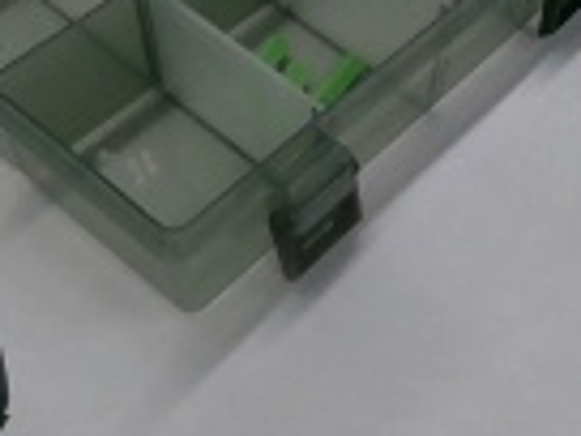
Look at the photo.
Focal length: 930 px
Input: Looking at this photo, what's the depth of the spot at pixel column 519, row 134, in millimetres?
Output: approximately 270 millimetres
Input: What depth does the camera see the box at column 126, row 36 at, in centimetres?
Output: approximately 25.5 centimetres
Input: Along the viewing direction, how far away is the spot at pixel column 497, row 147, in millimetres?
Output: approximately 268 millimetres
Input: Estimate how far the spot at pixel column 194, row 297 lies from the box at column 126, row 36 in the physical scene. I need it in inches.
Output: approximately 2.9 inches
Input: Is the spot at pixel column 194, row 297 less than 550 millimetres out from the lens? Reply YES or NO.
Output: YES
